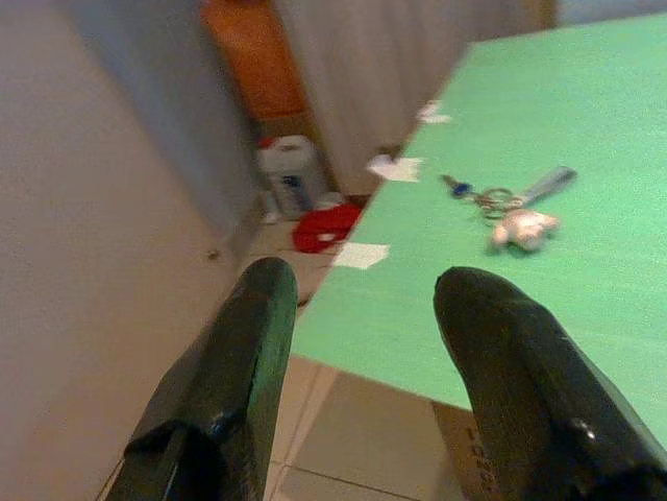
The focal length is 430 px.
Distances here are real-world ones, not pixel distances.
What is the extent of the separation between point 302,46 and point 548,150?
665mm

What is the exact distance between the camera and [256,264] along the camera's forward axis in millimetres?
96

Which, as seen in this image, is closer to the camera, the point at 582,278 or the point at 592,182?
the point at 582,278

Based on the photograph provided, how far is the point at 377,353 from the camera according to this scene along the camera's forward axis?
0.31m

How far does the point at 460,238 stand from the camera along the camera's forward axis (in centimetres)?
37.0

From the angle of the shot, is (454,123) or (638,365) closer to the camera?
(638,365)

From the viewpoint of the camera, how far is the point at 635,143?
39.5 centimetres

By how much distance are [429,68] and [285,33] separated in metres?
0.32

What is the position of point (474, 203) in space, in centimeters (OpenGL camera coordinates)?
(12.8, 4.6, -39.8)

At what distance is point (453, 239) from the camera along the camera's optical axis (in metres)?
0.37

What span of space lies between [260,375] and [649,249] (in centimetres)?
33.8

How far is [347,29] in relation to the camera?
2.853 ft

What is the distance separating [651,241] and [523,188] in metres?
0.11

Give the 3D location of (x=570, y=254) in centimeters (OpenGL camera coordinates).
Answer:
(17.7, -0.1, -32.2)

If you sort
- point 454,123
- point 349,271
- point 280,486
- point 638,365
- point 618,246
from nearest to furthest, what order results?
point 638,365, point 618,246, point 349,271, point 454,123, point 280,486

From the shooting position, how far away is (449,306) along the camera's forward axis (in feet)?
0.32

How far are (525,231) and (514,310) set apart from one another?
0.28 metres

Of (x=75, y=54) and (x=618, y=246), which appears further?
(x=75, y=54)

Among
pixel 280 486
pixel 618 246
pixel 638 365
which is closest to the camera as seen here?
pixel 638 365

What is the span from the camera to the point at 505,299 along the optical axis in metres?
0.08

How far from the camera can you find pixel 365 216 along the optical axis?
0.44 metres

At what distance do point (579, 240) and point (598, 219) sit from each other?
29 mm

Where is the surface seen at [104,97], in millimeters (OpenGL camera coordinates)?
(-463, 307, -836)
